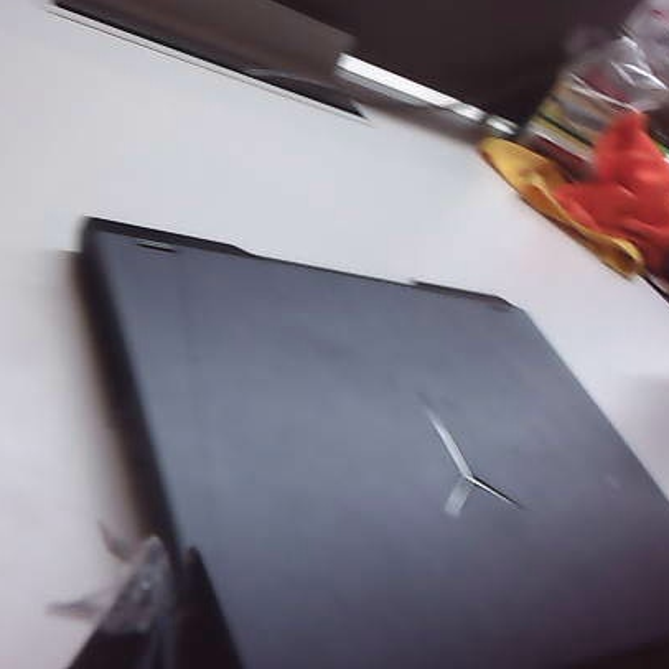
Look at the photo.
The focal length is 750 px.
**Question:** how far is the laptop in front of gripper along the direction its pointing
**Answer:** 20.2cm

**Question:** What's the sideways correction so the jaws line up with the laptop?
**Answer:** 8.3cm right

